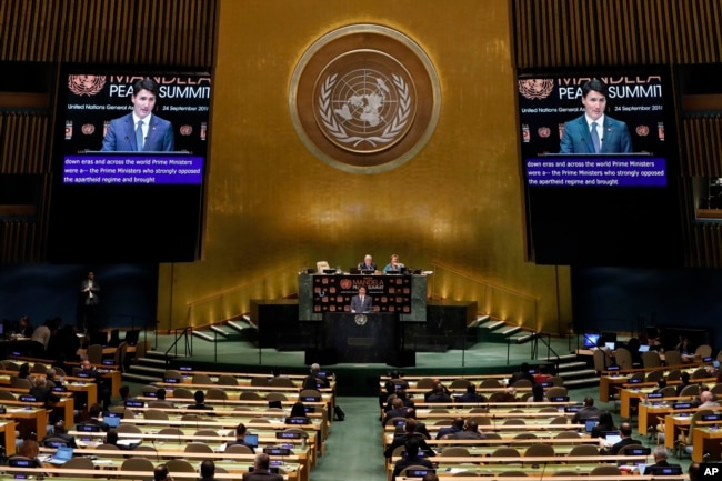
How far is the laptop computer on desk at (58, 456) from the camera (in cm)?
1078.9
